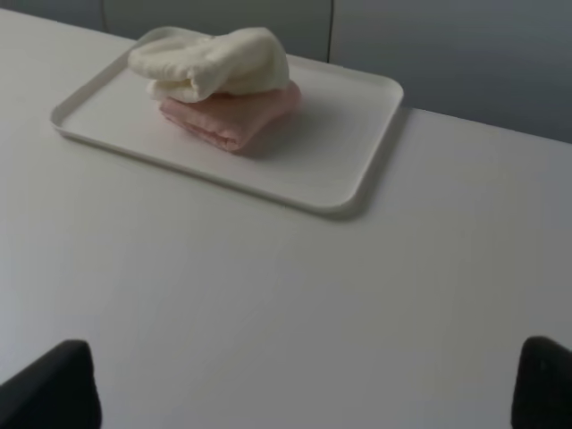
<question>Quick one: depth of the point at column 17, row 36, in inches? Format: JSON</question>
<answer>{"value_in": 29.8}</answer>
<question>Depth reading at the point at column 554, row 138, in inches? Format: JSON</question>
<answer>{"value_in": 26.4}</answer>
<question>I need to know: is the point at column 482, row 120 over 40 inches from the camera? Format: JSON</question>
<answer>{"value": false}</answer>
<question>Please tell me the depth of the point at column 461, row 377 as seen from the camera. Measure in inches. Format: JSON</question>
<answer>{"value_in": 16.7}</answer>
<question>From the camera's viewpoint, is the point at column 223, row 208 closer in than the point at column 479, row 358? Format: JSON</question>
<answer>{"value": false}</answer>
<question>Is the point at column 279, row 159 out past 10 inches from the camera? Format: JSON</question>
<answer>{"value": true}</answer>
